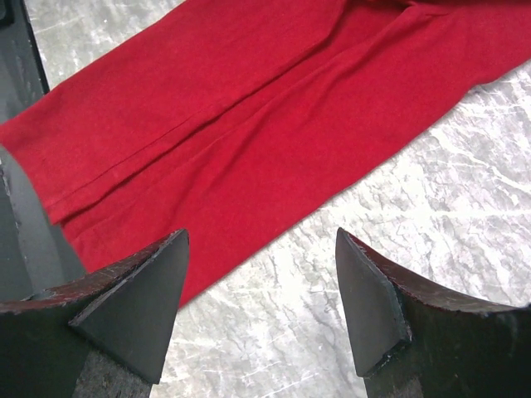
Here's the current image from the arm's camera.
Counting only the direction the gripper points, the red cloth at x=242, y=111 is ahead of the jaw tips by 18.7 cm.
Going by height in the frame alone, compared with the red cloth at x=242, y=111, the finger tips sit lower.
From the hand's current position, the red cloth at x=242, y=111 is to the left.
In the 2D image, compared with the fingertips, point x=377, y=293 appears lower.
